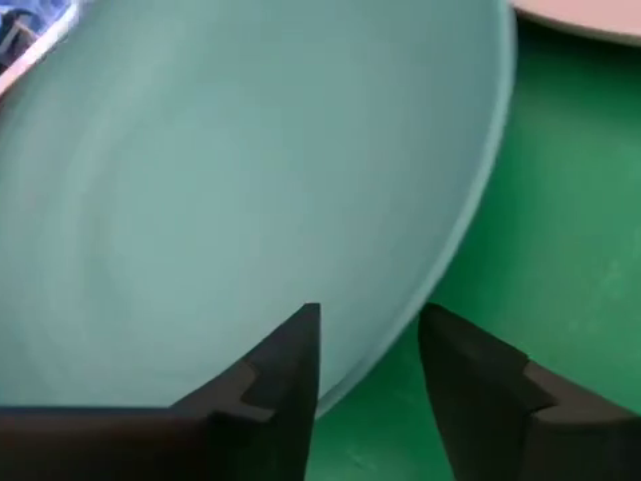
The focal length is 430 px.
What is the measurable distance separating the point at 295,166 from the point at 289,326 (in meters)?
0.088

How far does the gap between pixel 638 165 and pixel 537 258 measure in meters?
0.036

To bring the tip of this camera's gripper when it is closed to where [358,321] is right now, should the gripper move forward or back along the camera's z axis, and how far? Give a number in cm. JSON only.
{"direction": "forward", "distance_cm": 2.2}

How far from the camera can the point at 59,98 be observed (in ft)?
0.748

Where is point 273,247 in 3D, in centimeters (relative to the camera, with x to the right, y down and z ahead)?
(-1.7, 0.3, 15.5)

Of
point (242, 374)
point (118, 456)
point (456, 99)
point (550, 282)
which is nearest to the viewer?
point (118, 456)

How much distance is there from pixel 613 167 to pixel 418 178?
0.054m

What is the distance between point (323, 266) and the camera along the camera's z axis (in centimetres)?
14.3

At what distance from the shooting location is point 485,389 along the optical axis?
0.070 meters

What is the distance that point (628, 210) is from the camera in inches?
4.34

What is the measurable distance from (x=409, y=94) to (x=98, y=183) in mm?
158

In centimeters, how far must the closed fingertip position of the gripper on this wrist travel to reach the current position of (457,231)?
4.2

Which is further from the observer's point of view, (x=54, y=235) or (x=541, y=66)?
(x=54, y=235)

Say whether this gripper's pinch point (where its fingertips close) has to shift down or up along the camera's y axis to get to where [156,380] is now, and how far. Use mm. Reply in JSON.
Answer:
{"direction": "down", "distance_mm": 30}

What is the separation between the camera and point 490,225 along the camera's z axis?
127 mm

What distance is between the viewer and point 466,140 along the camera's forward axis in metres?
0.131

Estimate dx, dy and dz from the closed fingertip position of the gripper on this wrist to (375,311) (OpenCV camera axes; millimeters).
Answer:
(5, 1, 21)

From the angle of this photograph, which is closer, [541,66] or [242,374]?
[242,374]

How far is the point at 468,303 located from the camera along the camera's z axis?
0.121 meters

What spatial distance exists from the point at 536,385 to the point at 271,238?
0.356 ft

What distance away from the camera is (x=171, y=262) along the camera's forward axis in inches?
6.92

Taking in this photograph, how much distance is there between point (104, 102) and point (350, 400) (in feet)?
0.644

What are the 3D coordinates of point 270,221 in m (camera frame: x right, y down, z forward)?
(-0.018, -0.007, 0.161)

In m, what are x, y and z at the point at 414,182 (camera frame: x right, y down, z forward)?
(0.030, -0.019, 0.138)

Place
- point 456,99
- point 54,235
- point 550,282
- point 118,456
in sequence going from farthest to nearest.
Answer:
1. point 54,235
2. point 456,99
3. point 550,282
4. point 118,456

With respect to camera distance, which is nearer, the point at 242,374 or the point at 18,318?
the point at 242,374

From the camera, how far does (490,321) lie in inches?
4.58
